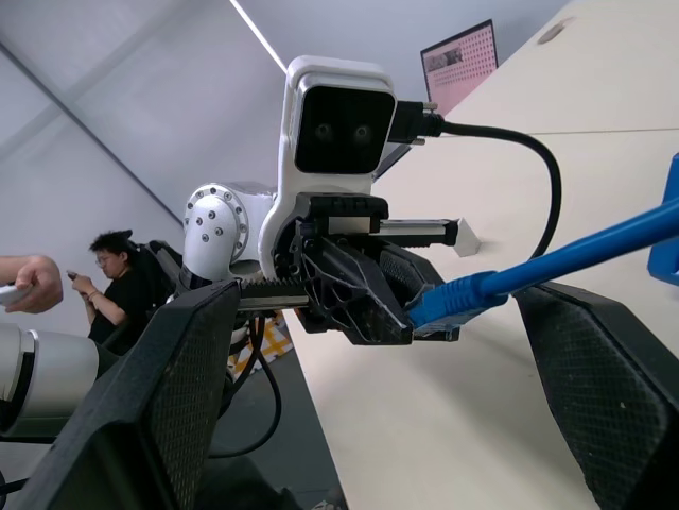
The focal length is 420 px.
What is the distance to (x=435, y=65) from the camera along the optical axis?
99.2cm

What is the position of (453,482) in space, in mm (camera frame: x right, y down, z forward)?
(69, 132, 242)

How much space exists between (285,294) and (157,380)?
0.131m

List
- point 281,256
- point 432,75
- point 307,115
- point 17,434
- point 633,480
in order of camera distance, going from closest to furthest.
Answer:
point 633,480 < point 307,115 < point 281,256 < point 17,434 < point 432,75

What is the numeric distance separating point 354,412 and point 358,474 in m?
0.053

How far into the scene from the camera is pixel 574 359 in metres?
0.075

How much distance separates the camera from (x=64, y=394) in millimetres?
300

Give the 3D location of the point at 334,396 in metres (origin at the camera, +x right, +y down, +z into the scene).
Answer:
(0.000, 0.122, 0.362)

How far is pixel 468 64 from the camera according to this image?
91.2 cm

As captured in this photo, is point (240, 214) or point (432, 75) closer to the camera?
point (240, 214)

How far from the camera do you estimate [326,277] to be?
0.155 metres

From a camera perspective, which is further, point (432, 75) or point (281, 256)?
point (432, 75)

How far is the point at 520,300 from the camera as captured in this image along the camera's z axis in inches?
3.66

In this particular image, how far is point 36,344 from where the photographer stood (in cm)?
30.0

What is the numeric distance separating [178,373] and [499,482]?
0.733 feet

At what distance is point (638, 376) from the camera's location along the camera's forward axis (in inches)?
2.39

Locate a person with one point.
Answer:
(117, 267)

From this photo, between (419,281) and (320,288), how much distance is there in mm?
41
